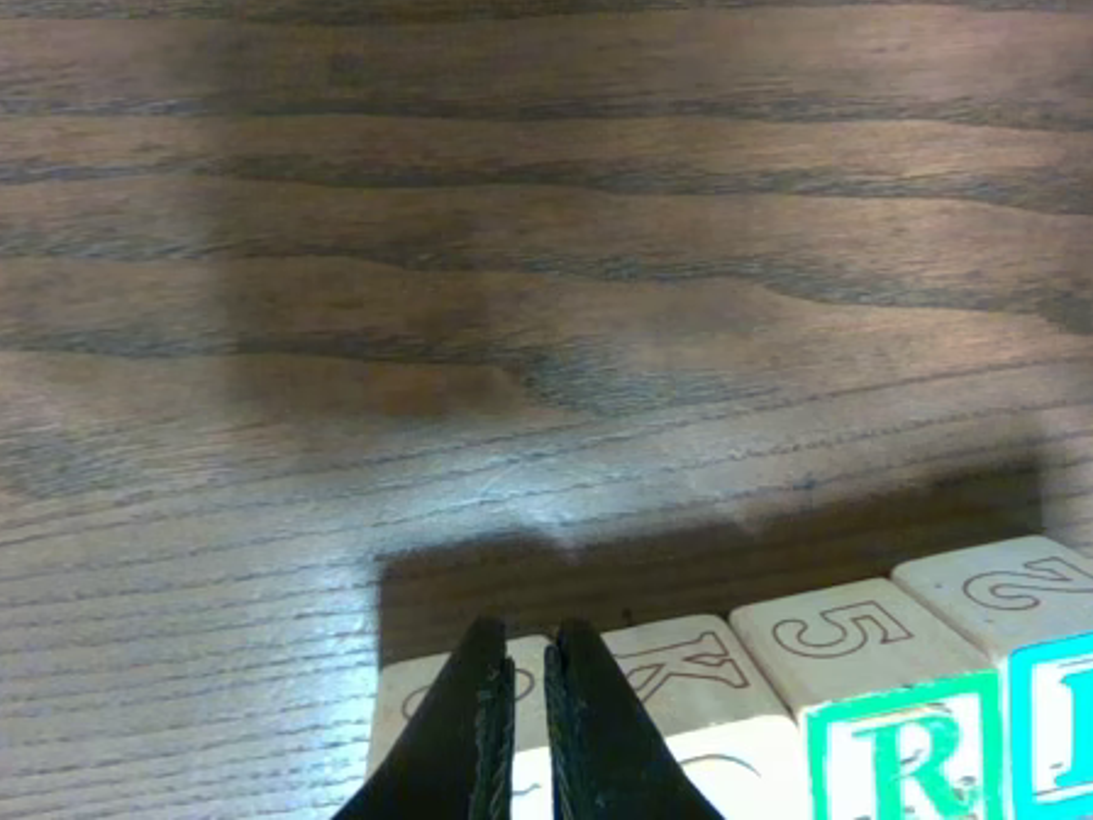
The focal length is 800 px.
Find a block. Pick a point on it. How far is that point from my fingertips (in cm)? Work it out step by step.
Where the fingertips would meet: at (517, 662), depth ≈ 9.5 cm
Block: at (886, 682), depth ≈ 11.3 cm
Ahead = object depth - fingertip depth = 11.3 - 9.5 = 1.8 cm
Right of the fingertips ≈ 5.3 cm
Down from the fingertips ≈ 0.9 cm
Straight-line distance = √(ahead² + right² + down²) = √(1.8² + 5.3² + 0.9²) = 5.7 cm
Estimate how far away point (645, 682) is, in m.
0.121
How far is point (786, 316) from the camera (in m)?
0.130
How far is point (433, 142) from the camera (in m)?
0.119
